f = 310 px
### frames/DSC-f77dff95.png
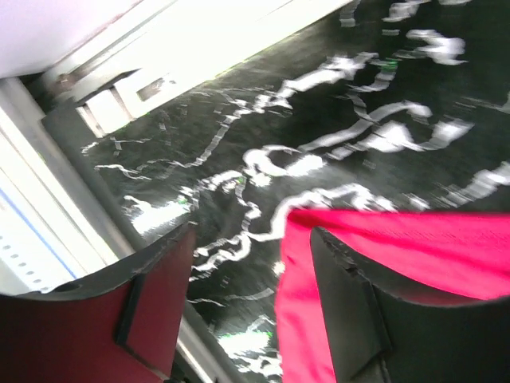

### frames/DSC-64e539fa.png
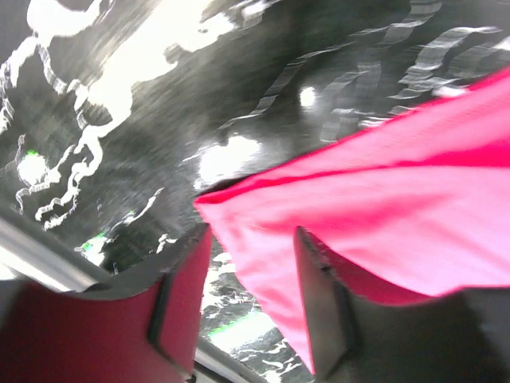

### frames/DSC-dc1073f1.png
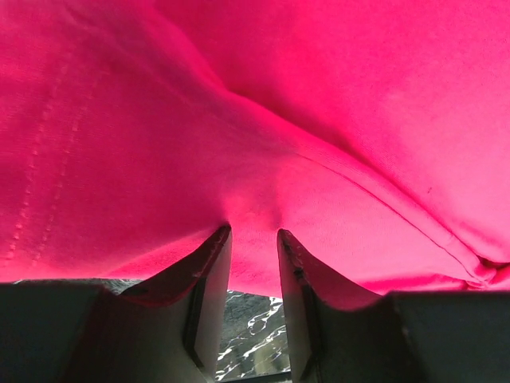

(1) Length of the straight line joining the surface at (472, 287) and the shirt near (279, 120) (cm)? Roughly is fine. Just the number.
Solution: 31
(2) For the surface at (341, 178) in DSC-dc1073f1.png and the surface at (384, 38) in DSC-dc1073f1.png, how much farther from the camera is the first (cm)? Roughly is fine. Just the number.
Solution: 4
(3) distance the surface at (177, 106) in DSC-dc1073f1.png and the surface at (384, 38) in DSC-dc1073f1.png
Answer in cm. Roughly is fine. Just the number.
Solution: 7
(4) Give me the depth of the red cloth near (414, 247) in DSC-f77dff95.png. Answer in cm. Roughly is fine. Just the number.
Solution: 20
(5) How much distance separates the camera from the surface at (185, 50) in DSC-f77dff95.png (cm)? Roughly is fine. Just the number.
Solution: 18
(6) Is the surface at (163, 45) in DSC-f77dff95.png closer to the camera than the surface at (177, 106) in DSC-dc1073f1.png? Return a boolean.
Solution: false
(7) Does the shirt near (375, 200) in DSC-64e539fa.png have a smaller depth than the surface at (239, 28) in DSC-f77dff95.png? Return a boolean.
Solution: false
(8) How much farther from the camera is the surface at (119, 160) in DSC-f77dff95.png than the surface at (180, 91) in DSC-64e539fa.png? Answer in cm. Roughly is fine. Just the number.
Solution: 6
